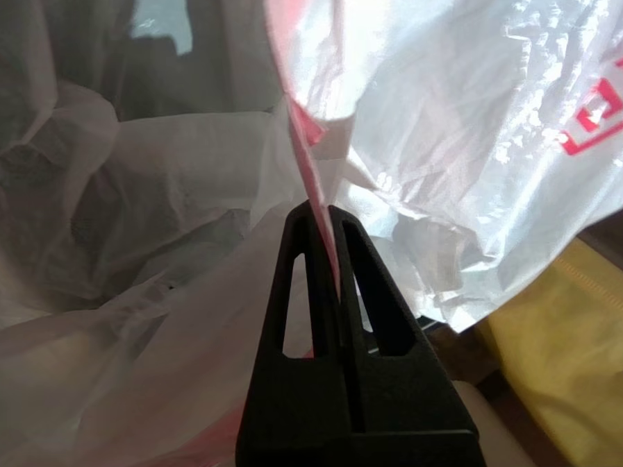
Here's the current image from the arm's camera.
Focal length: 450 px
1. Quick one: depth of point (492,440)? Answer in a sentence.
In camera coordinates, point (492,440) has a depth of 58.7cm.
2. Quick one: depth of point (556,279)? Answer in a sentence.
By my estimate, point (556,279) is 57.7cm from the camera.
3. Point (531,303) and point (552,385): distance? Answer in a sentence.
The straight-line distance between point (531,303) and point (552,385) is 10.9cm.
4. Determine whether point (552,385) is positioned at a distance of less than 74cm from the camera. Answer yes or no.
yes
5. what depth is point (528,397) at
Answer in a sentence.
The estimated depth of point (528,397) from the camera is 62.7cm.
